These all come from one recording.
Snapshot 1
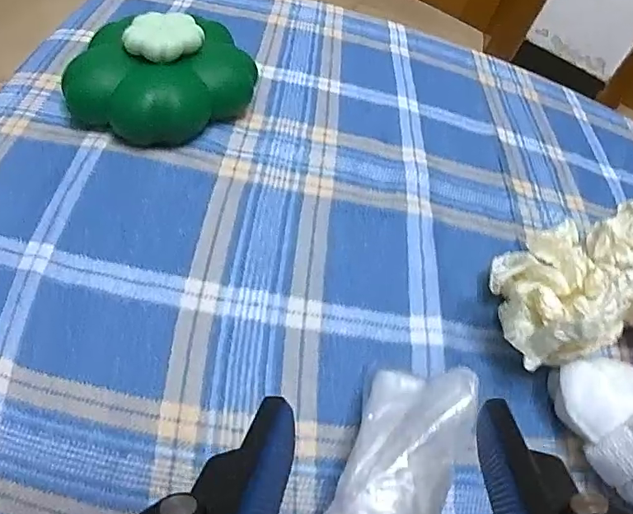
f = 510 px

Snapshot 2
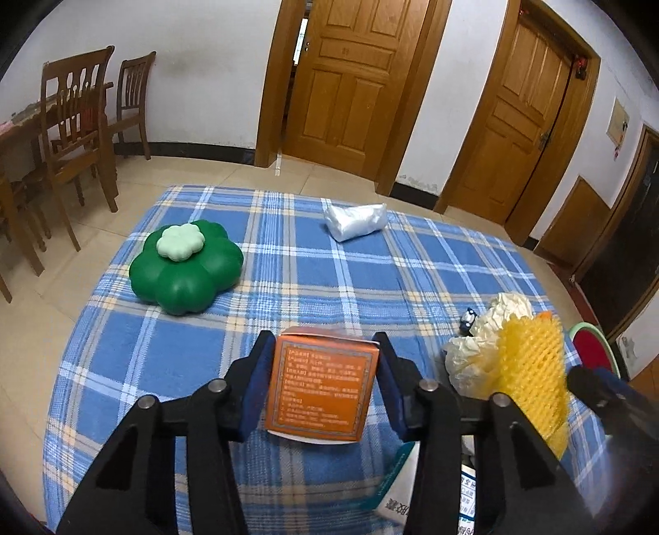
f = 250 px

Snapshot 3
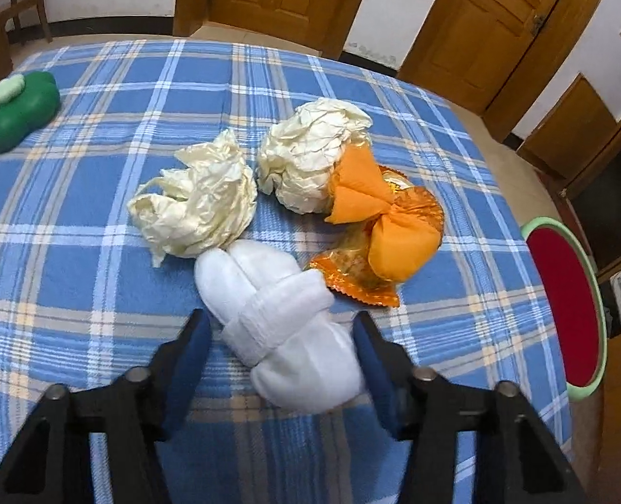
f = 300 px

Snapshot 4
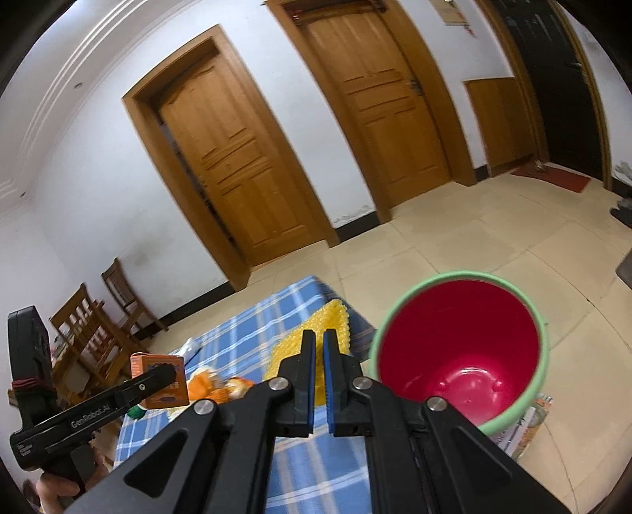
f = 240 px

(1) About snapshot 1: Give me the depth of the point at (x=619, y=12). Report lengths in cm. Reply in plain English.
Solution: Estimated at 134.2 cm.
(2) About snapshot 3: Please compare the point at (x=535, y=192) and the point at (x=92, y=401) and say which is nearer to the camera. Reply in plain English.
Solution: The point at (x=92, y=401).
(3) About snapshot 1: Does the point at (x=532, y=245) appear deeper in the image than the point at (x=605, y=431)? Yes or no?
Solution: yes
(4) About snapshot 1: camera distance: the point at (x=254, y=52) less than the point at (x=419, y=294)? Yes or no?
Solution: no
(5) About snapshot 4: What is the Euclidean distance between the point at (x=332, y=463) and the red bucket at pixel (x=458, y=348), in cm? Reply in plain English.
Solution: The distance is about 34.6 cm.
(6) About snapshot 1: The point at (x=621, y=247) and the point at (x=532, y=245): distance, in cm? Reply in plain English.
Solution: It comes to 4.5 cm.
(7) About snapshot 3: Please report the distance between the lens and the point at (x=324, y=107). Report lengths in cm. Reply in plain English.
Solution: I'd estimate 14.1 cm.
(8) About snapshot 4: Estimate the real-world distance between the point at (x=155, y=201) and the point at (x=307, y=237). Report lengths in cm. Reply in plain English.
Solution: That's roughly 135.2 cm.
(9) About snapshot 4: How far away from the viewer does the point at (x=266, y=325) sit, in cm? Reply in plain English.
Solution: Somewhere near 44.0 cm.
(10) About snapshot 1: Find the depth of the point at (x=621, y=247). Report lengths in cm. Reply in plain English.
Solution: Somewhere near 19.5 cm.
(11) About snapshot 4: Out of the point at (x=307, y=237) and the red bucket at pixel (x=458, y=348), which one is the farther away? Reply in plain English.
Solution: The point at (x=307, y=237) lies farther out.
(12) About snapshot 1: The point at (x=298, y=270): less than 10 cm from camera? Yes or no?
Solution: no
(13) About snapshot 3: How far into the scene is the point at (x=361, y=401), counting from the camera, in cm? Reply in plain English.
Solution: The point at (x=361, y=401) sits about 13.2 cm away.
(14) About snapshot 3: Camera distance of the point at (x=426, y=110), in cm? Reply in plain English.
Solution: Somewhere near 31.1 cm.
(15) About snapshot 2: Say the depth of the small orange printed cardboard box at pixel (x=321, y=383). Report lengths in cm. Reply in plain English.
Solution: 9.0 cm or so.
